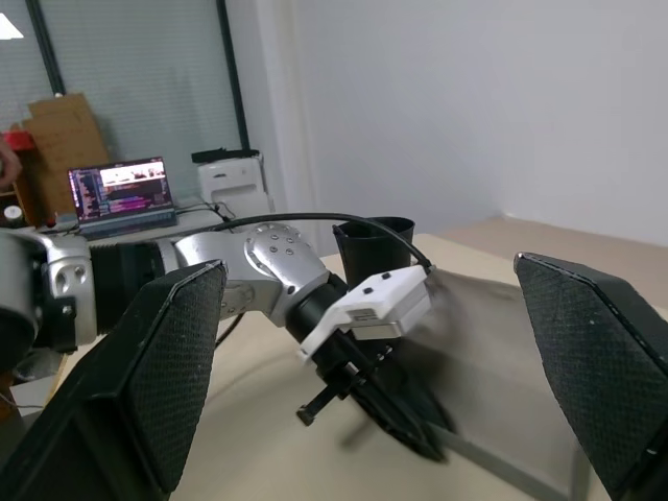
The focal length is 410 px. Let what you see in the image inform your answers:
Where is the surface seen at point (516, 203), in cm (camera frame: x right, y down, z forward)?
(36.0, -9.0, 79.8)

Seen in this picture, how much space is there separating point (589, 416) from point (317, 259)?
9.68 inches

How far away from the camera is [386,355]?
28.9cm

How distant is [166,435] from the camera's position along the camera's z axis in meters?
0.067

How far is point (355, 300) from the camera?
0.256 metres

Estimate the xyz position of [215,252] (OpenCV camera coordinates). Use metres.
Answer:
(-0.078, 0.002, 0.281)

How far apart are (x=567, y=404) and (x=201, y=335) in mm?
74

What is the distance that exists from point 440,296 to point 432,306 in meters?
0.011

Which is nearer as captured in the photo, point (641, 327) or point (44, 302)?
point (641, 327)

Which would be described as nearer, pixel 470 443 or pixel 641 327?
pixel 641 327

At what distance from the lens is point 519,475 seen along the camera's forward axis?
0.794ft

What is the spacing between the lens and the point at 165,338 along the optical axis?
0.224 feet

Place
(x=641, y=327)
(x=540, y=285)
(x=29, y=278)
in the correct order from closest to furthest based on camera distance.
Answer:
(x=641, y=327) → (x=540, y=285) → (x=29, y=278)

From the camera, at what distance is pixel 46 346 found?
0.738 feet

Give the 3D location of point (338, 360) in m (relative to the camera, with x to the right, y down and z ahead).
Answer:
(0.005, 0.072, 0.269)

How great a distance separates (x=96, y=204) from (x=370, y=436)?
1579mm

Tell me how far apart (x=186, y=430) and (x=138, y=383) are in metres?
0.019

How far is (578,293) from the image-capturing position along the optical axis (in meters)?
0.075

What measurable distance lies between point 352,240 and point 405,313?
0.490 feet

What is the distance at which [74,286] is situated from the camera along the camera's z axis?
0.229m

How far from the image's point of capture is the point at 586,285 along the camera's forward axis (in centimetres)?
7.3

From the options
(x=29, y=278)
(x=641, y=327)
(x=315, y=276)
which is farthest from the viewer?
(x=315, y=276)

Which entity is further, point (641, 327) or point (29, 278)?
point (29, 278)
